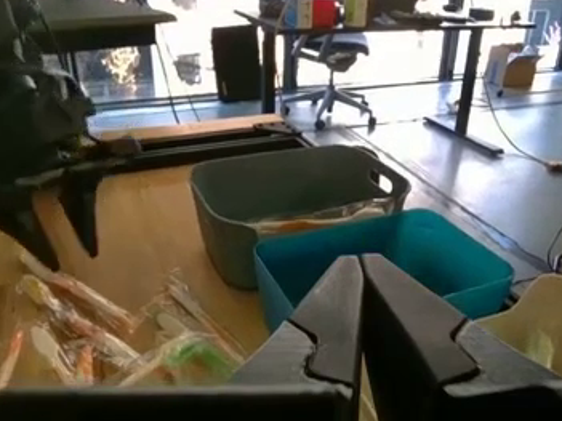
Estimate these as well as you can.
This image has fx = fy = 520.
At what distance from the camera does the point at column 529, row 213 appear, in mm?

It's about 2387 millimeters away.

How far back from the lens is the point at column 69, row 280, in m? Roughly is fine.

0.50 meters from the camera.

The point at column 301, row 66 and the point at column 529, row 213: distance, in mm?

About 1885 millimeters.

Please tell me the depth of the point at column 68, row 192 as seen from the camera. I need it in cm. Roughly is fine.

46 centimeters.

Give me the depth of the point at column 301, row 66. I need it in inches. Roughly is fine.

That's 141 inches.

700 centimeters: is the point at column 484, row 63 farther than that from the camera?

nope

